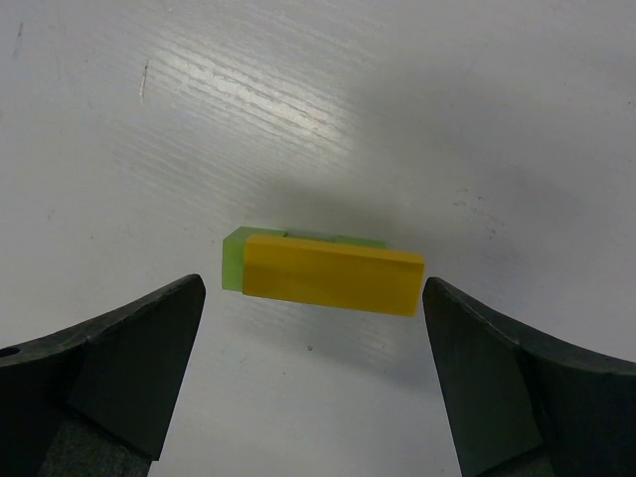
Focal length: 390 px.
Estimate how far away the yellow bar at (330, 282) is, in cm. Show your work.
True span ≈ 2.7 cm
Edge pixels: (328, 305), (336, 244)
Span in pixels = √((336 - 328)² + (305 - 244)²) = 62 px
Depth = focal length × true span / span in pixels = 390 × 2.7 / 62 = 17.0 cm
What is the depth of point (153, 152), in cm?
19.7
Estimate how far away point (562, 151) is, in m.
0.177
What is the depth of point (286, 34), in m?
0.176
